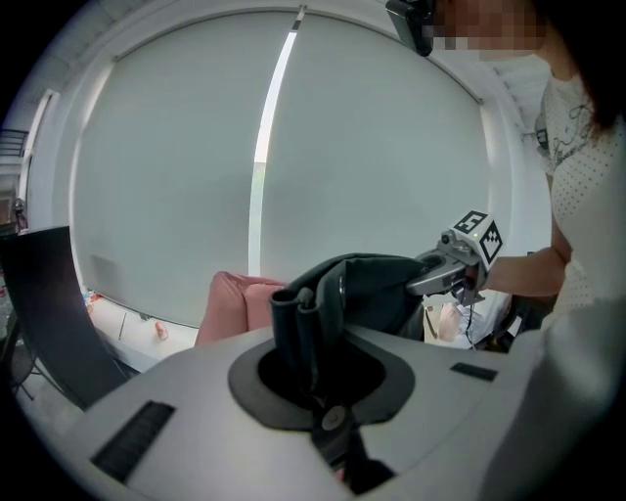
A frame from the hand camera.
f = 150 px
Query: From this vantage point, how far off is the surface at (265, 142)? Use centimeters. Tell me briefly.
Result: The depth of the surface at (265, 142) is 52.0 cm.
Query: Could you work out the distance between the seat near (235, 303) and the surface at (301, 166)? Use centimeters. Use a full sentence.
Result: The straight-line distance between the seat near (235, 303) and the surface at (301, 166) is 59.2 cm.
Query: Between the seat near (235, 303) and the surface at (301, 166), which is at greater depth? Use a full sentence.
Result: Ranking the seat near (235, 303) and the surface at (301, 166) by depth, the farther comes out as the surface at (301, 166).
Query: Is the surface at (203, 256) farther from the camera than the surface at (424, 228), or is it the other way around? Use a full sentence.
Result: As for the surface at (203, 256) and the surface at (424, 228), the farther away is the surface at (424, 228).
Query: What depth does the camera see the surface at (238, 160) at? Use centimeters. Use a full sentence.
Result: The distance between the camera and the surface at (238, 160) comes out to 51.7 cm.
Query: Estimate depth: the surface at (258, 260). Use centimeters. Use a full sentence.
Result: Measured from the camera, the surface at (258, 260) is 63.4 cm away.
